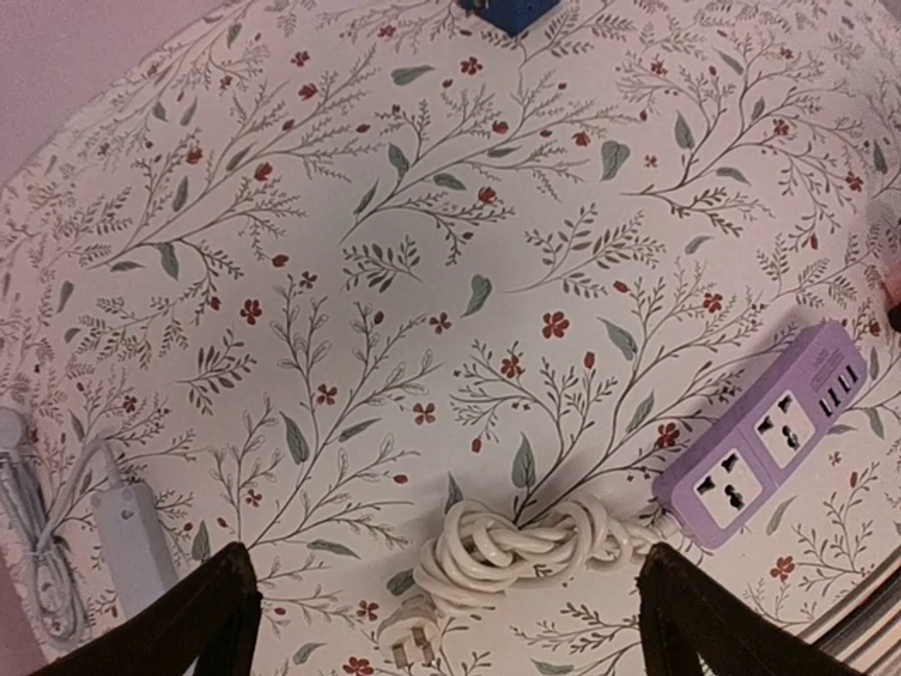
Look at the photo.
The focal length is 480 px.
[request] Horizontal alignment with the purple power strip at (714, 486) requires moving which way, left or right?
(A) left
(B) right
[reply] (B)
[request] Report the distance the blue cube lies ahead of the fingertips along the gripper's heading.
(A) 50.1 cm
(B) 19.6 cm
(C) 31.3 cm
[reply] (C)
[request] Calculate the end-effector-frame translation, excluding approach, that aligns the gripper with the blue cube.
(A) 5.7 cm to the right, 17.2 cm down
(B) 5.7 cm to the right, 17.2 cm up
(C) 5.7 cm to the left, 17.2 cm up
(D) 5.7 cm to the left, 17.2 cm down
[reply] (B)
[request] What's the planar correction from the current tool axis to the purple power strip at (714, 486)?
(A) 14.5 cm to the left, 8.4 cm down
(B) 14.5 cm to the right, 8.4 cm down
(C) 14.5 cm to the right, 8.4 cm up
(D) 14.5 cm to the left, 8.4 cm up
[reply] (B)
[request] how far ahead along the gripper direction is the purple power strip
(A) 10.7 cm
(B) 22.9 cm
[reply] (A)
